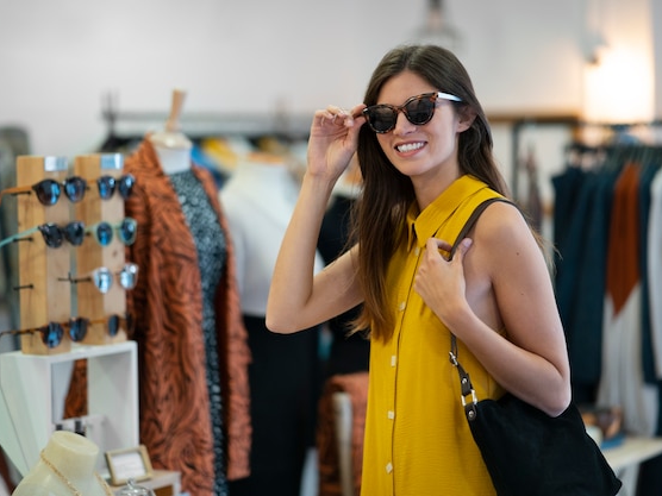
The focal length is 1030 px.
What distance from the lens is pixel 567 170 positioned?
4728 millimetres

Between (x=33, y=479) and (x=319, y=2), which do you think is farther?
(x=319, y=2)

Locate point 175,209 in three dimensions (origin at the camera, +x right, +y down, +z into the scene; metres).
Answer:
(-0.47, -0.12, 3.15)

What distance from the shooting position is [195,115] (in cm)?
475

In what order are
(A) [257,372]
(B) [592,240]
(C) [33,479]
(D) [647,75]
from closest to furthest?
(C) [33,479]
(A) [257,372]
(B) [592,240]
(D) [647,75]

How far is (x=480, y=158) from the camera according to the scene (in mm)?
1993

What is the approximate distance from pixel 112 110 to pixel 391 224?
9.08 ft

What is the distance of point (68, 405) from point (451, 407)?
1517 millimetres

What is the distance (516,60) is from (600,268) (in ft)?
6.58

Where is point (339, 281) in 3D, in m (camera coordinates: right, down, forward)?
(0.02, 0.07, 2.13)

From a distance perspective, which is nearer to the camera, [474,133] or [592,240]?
[474,133]

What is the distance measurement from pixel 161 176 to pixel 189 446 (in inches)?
32.5

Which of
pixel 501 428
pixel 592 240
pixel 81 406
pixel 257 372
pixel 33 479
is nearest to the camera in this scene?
pixel 501 428

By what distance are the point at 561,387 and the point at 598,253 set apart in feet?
9.31

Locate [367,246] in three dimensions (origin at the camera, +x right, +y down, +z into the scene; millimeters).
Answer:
(72, -2, 2062)

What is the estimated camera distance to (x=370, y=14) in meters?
6.29

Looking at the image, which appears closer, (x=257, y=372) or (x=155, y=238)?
(x=155, y=238)

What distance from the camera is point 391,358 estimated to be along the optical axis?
6.41ft

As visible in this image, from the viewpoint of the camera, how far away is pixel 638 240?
4443 mm

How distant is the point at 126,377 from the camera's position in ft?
8.98

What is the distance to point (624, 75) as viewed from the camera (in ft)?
18.6

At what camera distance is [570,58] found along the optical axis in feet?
19.8

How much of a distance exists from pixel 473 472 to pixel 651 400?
2.83m
